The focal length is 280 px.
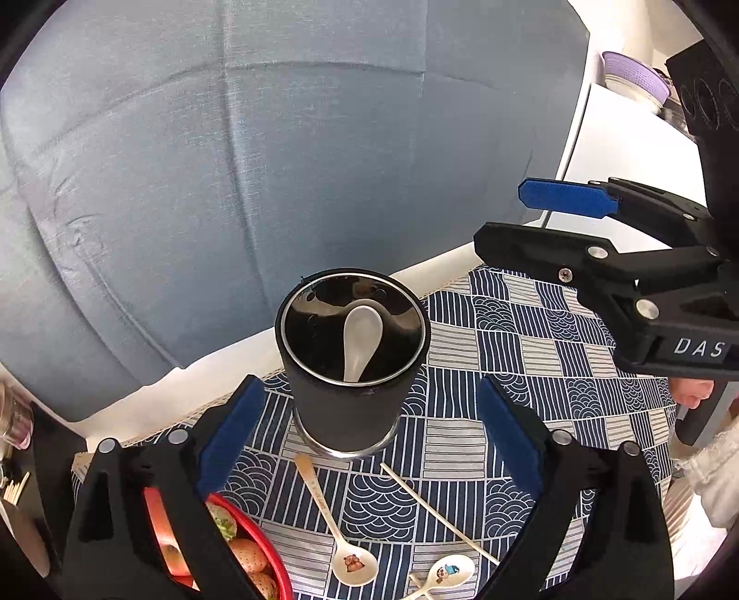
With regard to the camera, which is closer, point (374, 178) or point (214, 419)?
point (214, 419)

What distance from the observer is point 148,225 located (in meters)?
0.182

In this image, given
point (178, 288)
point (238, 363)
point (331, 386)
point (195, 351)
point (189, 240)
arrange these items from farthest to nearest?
point (238, 363), point (195, 351), point (178, 288), point (189, 240), point (331, 386)

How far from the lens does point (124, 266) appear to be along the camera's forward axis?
18.6 cm

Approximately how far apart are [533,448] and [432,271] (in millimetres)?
439

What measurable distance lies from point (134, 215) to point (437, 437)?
0.374m

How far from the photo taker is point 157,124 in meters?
0.135

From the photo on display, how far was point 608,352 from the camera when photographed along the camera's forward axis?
1.285 ft

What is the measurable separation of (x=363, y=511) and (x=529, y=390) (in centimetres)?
26.8

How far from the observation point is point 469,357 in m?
0.371

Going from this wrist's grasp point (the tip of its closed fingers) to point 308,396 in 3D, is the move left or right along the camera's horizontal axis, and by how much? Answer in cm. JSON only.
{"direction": "left", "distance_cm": 4.0}

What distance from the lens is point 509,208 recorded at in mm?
563

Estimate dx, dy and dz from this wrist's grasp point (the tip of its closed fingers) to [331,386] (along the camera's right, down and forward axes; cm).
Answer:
(-2.1, 1.6, 2.9)

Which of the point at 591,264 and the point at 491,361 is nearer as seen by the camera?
the point at 591,264

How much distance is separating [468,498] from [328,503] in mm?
148

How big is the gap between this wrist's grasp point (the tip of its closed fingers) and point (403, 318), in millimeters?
100

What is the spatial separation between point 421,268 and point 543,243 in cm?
40.6

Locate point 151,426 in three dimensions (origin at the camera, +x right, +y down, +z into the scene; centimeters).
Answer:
(-27.9, 16.3, 25.9)

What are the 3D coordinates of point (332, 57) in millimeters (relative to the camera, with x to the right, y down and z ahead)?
(-31, -211, 179)

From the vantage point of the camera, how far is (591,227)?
61.6 cm

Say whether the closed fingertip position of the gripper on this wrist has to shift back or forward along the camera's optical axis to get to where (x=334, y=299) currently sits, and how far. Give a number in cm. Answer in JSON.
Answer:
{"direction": "forward", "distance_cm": 10.5}

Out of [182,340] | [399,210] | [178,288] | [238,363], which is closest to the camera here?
[178,288]

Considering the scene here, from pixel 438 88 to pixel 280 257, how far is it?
0.893 ft

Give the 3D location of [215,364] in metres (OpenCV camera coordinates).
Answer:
(-0.198, 0.084, 0.324)

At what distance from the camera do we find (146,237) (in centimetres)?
18.7

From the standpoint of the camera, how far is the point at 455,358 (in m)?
0.369

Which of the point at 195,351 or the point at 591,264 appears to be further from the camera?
the point at 195,351
